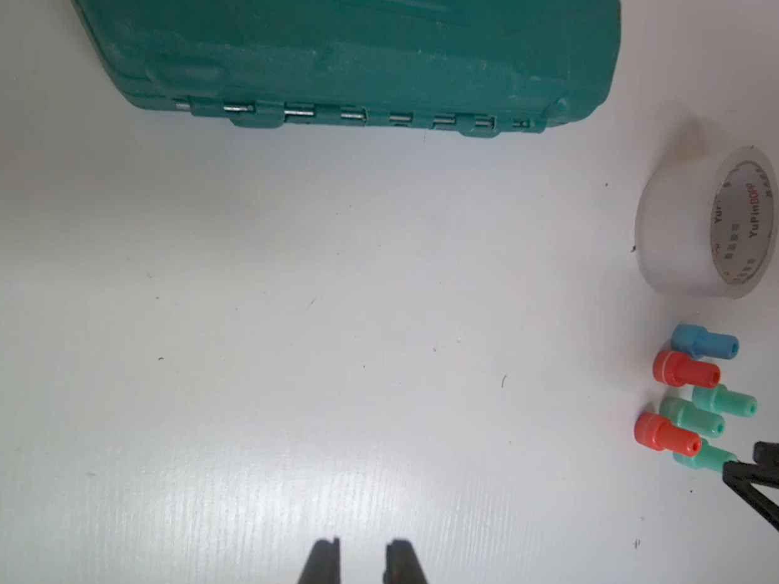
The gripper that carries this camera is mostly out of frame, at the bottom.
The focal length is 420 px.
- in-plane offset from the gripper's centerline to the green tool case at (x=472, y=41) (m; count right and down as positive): 0.046, -0.108
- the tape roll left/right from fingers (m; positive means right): 0.226
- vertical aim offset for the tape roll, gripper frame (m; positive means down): -0.017
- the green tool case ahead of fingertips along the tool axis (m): 0.147
